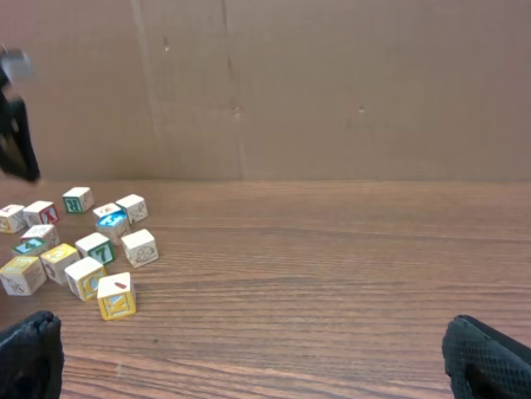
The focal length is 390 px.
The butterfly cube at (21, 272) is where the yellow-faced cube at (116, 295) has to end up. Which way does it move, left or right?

left

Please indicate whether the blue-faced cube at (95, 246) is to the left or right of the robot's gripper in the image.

left

